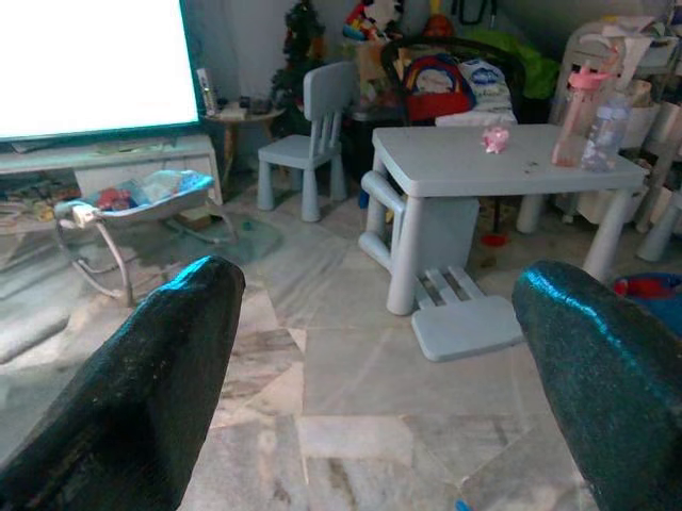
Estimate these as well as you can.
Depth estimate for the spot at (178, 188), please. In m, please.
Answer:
1.54 m
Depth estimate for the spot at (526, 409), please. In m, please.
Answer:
1.08 m
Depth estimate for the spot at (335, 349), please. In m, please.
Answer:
1.24 m
